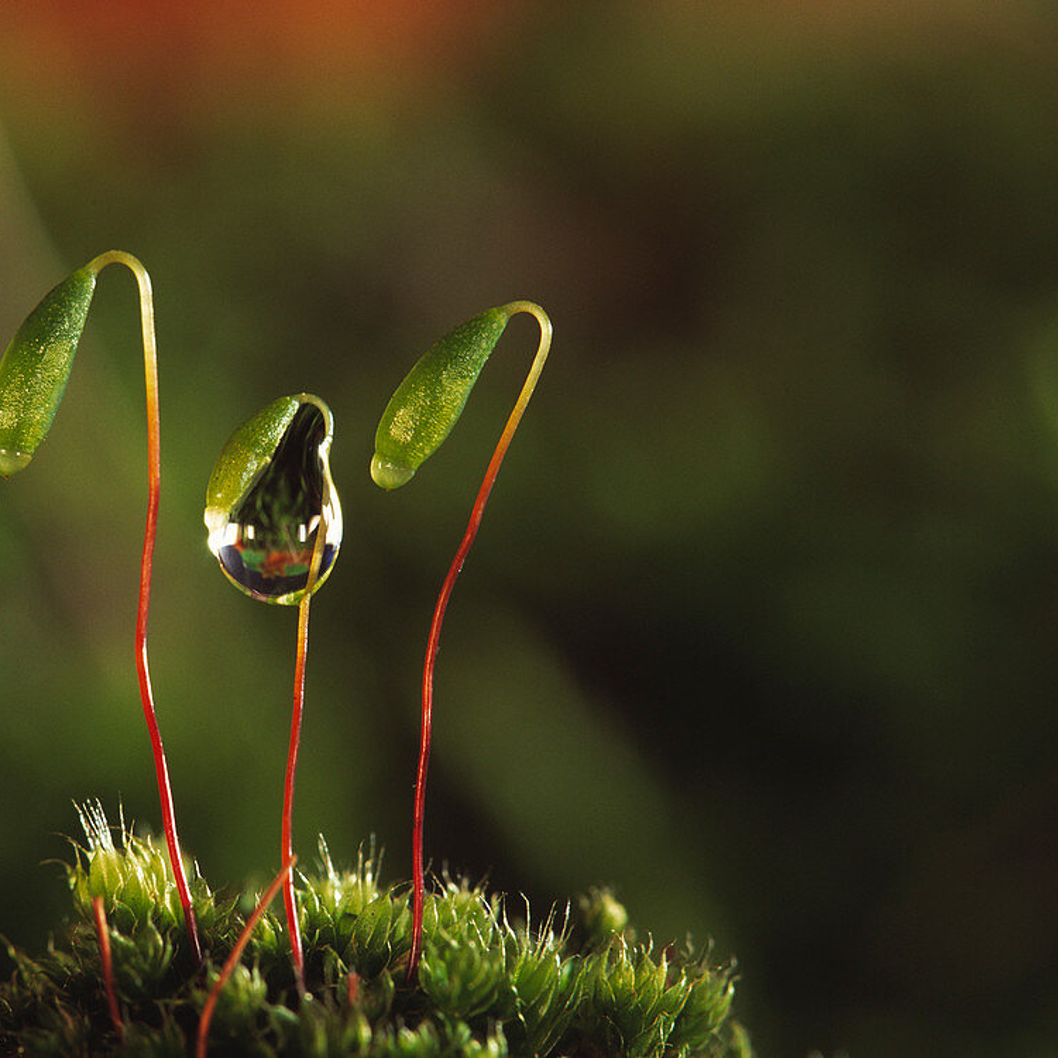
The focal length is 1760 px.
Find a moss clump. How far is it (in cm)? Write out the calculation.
Position in the image: (359, 975)
Endpoints: (10, 955), (731, 993)
Apparent span = √((731 - 10)² + (993 - 955)²) = 722 px
Physical span ≈ 1.3 cm
Depth = focal length · physical span / apparent span = 1760 · 1.3 / 722 = 3.2 cm
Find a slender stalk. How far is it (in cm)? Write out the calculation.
Position in the image: (143, 579)
Endpoints: (130, 257), (198, 958)
Apparent span = √((198 - 130)² + (958 - 257)²) = 704 px
Physical span ≈ 1.1 cm
Depth = focal length · physical span / apparent span = 1760 · 1.1 / 704 = 2.8 cm
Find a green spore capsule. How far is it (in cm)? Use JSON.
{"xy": [35, 373], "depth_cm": 2.8}
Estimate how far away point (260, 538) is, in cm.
2.8
